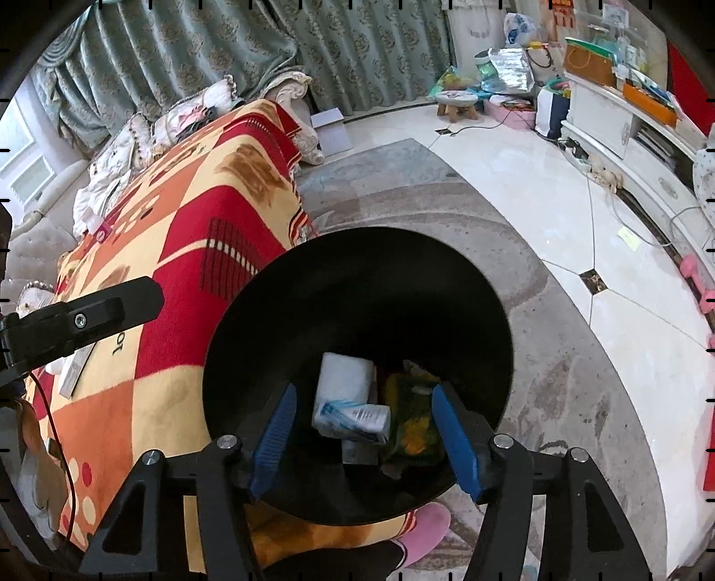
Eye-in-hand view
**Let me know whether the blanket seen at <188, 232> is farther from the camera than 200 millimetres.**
yes

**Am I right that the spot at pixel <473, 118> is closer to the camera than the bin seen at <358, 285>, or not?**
no

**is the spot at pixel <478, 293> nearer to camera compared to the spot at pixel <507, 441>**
no

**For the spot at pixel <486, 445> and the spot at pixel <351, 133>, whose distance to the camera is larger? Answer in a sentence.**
Comparing the spot at pixel <486, 445> with the spot at pixel <351, 133>, the object at greater depth is the spot at pixel <351, 133>.

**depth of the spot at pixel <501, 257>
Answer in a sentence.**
The image puts the spot at pixel <501, 257> at a depth of 773 millimetres.

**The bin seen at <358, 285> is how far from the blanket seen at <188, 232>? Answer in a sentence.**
The blanket seen at <188, 232> and the bin seen at <358, 285> sit about 229 millimetres from each other.

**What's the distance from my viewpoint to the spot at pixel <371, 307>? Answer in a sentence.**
The camera sees the spot at pixel <371, 307> at a depth of 254 millimetres.

